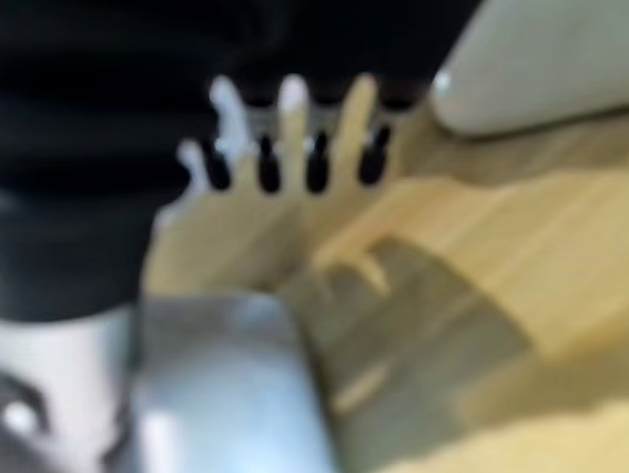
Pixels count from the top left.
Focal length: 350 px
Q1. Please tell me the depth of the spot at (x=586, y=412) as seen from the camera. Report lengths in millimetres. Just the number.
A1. 95

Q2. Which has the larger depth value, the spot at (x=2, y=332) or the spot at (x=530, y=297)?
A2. spot at (x=530, y=297)

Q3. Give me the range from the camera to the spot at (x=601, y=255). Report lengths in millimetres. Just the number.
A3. 107

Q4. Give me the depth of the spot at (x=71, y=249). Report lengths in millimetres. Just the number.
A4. 66

